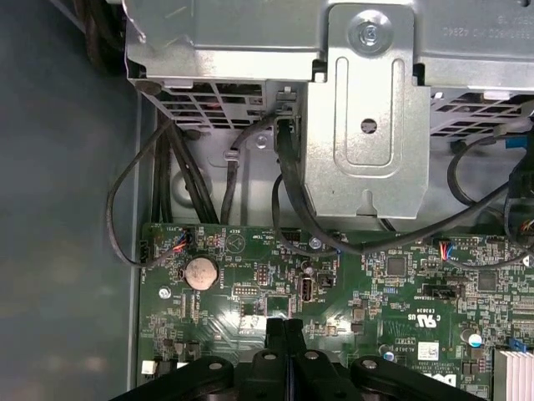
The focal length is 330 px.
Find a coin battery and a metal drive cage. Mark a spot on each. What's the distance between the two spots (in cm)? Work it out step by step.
Coin battery: at (199, 272), depth ~ 20.4 cm
Metal drive cage: at (366, 124), depth ~ 13.0 cm
Offset in the image plane ~ 10.8 cm
Depth offset = 20.4 - 13.0 = 7.4 cm
Straight-line distance = sqrt(offset in the image plane**2 + depth offset**2) = sqrt(10.8**2 + 7.4**2) = 13.1 cm
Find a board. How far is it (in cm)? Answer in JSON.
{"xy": [393, 293], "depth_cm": 20.9}
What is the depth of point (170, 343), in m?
0.210
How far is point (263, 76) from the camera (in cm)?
13.2
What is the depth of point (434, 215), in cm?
22.2
